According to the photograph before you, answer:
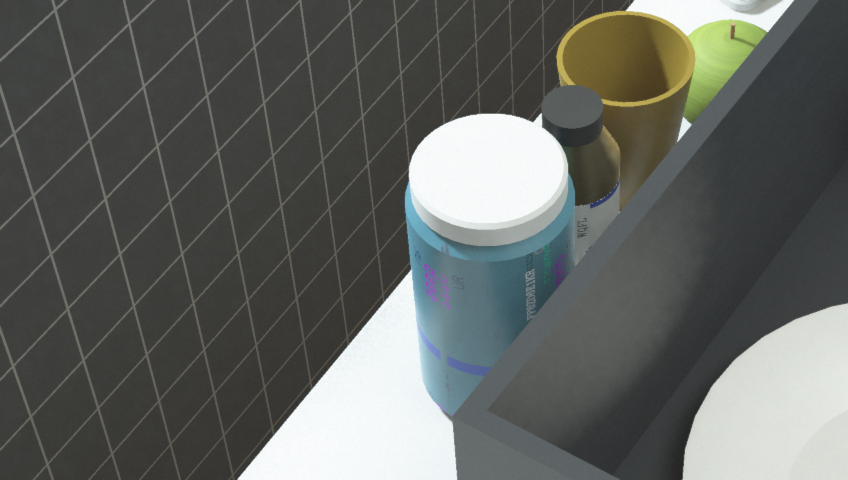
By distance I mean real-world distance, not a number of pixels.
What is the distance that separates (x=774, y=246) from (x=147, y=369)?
0.62 meters

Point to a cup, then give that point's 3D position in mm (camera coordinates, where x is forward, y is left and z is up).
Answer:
(632,73), at (1060, -112, 89)

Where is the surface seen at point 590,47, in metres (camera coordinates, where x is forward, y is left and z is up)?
(1.044, -0.088, 0.102)

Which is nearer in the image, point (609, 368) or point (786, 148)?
point (609, 368)

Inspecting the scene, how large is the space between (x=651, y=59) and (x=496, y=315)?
21.4 cm

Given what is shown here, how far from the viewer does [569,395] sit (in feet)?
2.79

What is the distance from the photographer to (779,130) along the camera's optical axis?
95.0 cm

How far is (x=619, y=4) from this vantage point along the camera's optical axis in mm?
2044

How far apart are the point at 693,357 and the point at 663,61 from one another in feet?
0.54

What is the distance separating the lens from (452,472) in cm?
96.1

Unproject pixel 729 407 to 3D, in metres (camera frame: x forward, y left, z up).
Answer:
(0.952, -0.147, -0.081)

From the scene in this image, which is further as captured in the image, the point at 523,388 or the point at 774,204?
the point at 774,204

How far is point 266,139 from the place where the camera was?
59.73 inches

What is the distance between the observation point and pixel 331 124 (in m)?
1.60

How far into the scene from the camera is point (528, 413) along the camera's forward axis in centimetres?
81.6

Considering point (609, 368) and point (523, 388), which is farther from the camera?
point (609, 368)

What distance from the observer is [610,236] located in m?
0.83

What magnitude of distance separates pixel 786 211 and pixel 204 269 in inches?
24.00
